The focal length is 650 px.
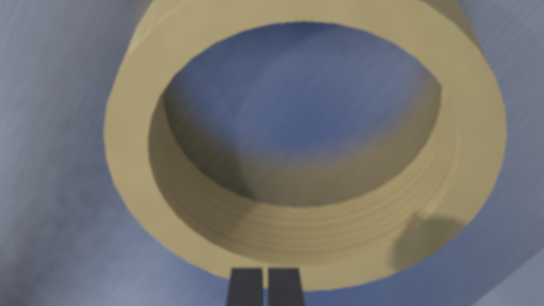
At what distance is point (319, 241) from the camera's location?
190 mm

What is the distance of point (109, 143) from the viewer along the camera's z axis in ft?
0.518

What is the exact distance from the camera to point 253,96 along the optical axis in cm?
17.7

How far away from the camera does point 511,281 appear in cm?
22.2

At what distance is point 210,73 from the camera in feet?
0.567

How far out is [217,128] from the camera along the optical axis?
184 millimetres

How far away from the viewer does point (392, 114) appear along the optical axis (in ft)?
0.589

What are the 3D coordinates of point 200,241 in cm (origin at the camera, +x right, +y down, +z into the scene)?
(-2.0, 2.4, 17.8)

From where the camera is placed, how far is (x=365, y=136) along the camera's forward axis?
18.4 cm

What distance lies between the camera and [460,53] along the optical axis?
0.140 metres
